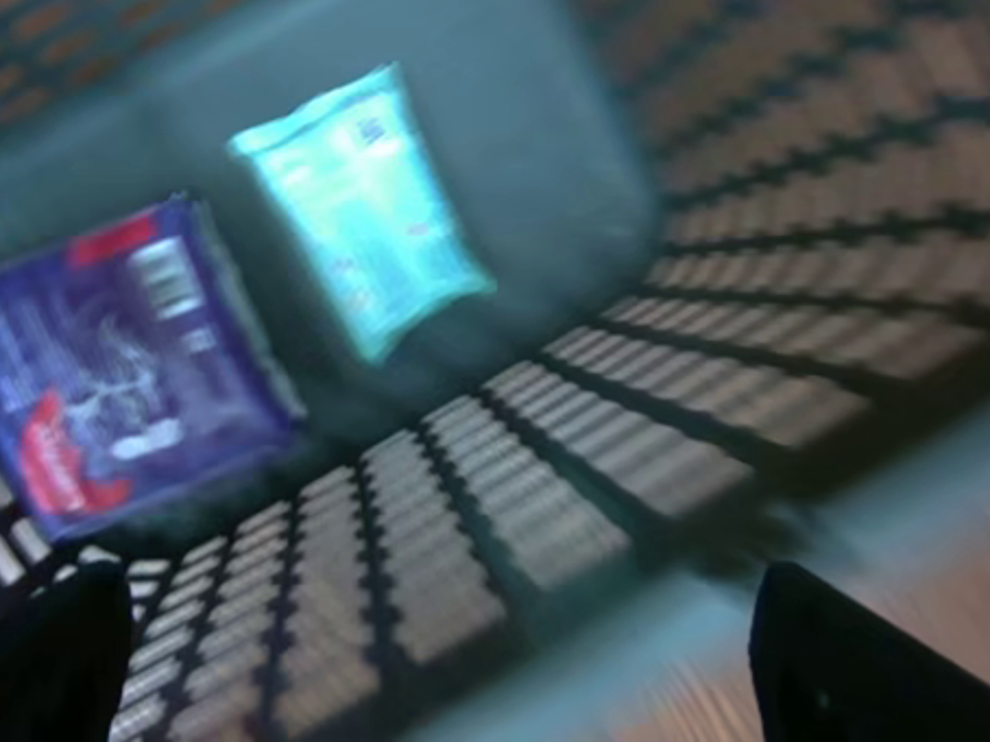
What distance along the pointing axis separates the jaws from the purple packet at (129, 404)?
Around 0.197m forward.
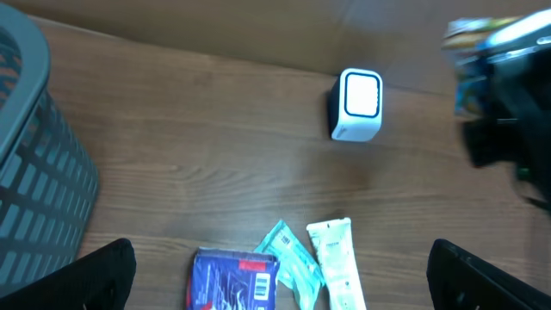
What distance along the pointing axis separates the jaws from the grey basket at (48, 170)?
Around 0.172m forward.
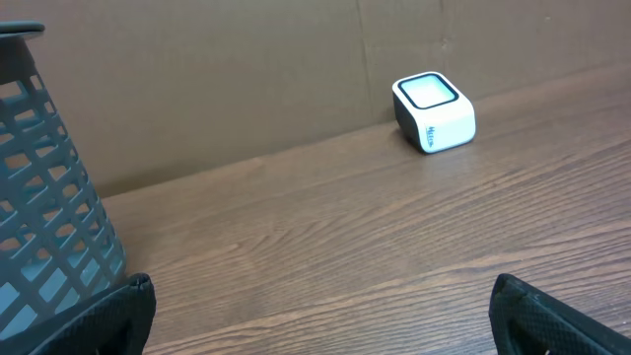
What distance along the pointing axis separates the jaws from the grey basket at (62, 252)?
Around 0.133m forward.
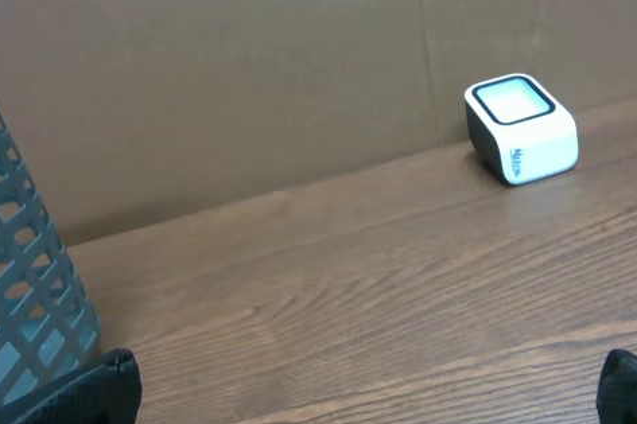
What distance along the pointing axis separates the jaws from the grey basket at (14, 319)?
Around 0.133m forward.
